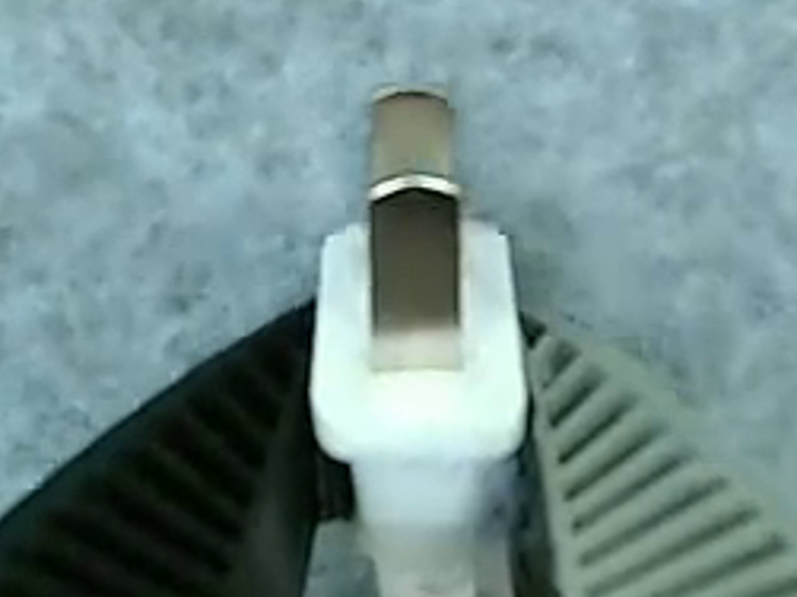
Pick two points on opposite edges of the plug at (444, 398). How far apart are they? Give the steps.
Real size ~ 1.7 cm
Edge pixels: (312, 398), (525, 398)
Size in the image = 525 - 312 = 213 px
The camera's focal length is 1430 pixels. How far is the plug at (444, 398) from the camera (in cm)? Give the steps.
Depth = focal length * real size / size in the image = 1430 * 1.7 / 213 = 11.4 cm
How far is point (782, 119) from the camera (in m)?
0.145
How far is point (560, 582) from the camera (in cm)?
9.6
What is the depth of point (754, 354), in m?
0.156
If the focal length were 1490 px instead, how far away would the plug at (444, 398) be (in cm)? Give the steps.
Depth = focal length * real size / size in the image = 1490 * 1.7 / 213 = 11.9 cm
